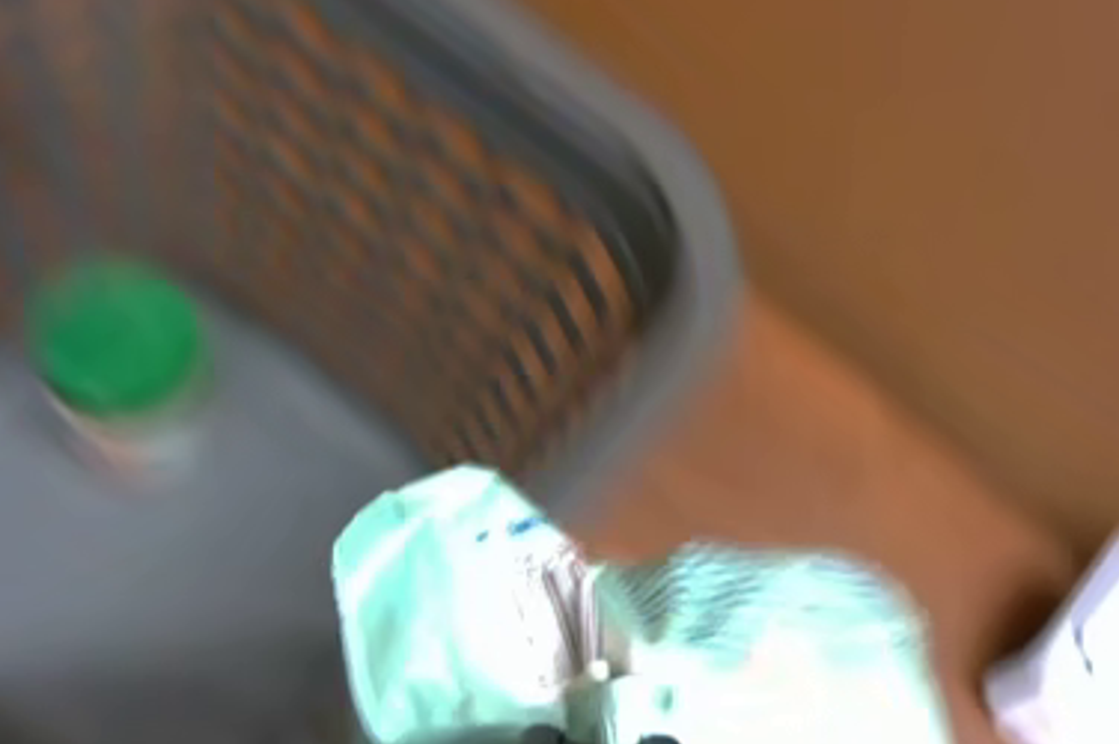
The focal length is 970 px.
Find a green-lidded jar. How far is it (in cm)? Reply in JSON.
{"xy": [114, 325], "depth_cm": 40.8}
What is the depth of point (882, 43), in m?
0.538
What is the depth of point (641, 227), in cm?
31.5
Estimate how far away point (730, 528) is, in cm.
59.6
